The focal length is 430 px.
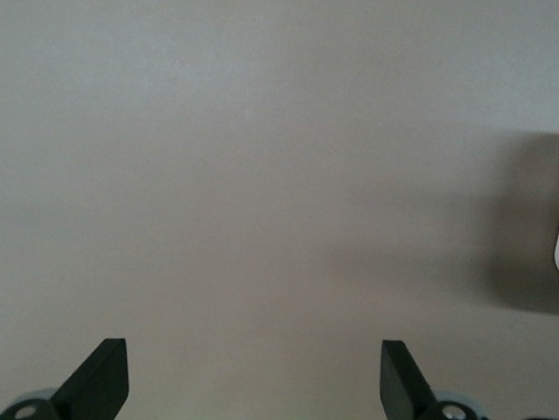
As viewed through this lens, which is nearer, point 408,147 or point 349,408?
point 408,147

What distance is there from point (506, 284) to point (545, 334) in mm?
101

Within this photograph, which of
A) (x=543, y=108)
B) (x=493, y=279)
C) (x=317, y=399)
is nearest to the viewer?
(x=543, y=108)

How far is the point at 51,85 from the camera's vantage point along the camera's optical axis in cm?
60.7

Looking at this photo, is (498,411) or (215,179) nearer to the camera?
(215,179)

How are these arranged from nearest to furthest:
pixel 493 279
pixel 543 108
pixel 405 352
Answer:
pixel 405 352, pixel 543 108, pixel 493 279

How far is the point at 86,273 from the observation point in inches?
26.02

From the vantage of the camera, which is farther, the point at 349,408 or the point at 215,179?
the point at 349,408

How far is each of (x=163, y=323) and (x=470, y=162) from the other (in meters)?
0.513

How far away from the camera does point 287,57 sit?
1.909ft

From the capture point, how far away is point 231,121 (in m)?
0.604

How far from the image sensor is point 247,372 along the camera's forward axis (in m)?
0.680

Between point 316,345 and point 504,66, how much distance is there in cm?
47.8

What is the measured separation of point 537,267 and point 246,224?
0.426 metres

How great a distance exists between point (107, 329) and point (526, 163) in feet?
2.187

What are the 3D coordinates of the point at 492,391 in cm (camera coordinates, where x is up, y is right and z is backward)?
(-27.9, 32.8, -66.3)

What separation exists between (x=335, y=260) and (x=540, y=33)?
1.342 feet

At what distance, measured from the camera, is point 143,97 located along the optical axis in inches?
23.74

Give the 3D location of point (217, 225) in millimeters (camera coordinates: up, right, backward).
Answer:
(-23, -91, -635)

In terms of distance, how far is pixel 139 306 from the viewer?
2.189 feet

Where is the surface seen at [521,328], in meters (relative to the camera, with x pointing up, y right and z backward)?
(-0.176, 0.360, -0.640)

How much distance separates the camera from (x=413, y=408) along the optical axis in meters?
0.115

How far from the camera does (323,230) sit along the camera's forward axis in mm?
627
